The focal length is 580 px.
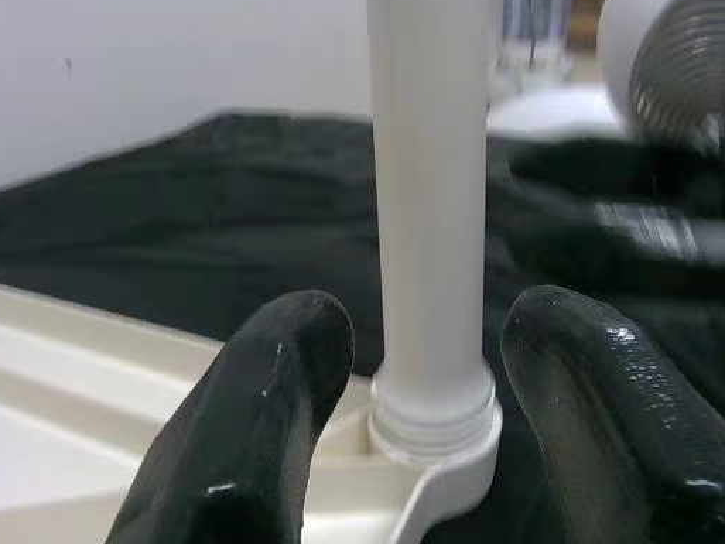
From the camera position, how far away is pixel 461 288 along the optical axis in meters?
0.20

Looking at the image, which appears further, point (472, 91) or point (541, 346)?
point (472, 91)

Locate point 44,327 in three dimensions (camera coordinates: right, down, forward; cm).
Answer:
(-18.8, 3.3, 34.0)

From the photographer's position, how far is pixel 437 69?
0.16 metres

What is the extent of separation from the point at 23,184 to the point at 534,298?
57.4cm

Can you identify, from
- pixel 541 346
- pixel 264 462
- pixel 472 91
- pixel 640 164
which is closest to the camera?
pixel 264 462

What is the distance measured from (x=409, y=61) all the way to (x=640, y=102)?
0.12m

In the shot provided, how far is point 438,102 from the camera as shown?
0.552ft

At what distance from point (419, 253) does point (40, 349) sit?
257 mm

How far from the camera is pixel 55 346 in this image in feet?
1.10

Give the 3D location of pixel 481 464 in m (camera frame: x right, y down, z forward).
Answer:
(0.046, 0.074, 0.219)

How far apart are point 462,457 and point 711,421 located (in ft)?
0.55

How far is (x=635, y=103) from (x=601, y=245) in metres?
0.09

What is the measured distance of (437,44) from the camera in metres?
0.16

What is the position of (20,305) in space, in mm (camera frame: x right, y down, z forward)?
(-205, 20, 345)

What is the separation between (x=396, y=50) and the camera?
0.16 m

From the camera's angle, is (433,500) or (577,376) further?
(433,500)

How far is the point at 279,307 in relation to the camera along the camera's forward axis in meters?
0.09

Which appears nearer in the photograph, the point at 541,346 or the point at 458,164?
the point at 541,346

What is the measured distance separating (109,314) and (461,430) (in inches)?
9.87

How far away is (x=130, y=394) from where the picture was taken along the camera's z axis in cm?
29.4

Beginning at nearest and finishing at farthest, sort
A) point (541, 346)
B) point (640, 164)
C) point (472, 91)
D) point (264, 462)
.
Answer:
point (264, 462), point (541, 346), point (472, 91), point (640, 164)

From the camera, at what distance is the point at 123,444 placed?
275mm
